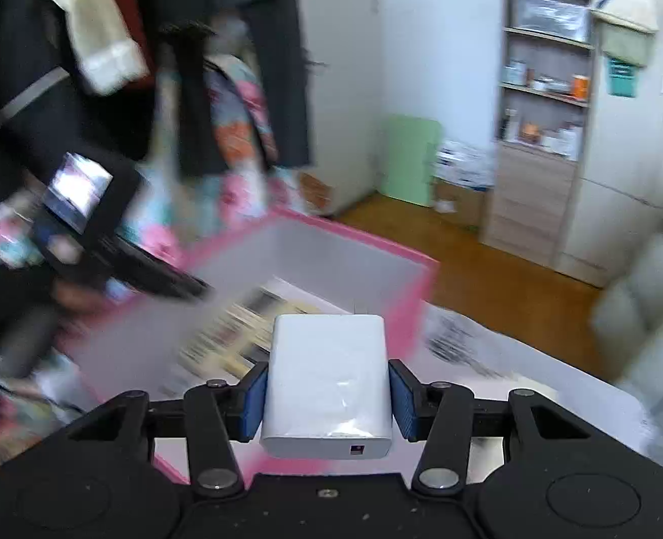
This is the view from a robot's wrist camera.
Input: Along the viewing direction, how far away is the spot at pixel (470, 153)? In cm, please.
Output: 209.5 cm
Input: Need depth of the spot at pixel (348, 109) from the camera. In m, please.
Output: 2.156 m
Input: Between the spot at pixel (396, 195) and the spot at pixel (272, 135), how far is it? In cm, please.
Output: 169.1 cm
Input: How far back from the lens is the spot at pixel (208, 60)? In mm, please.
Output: 1002 mm
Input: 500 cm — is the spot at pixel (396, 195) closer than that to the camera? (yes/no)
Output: Yes
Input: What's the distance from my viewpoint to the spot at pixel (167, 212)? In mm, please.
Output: 957 mm
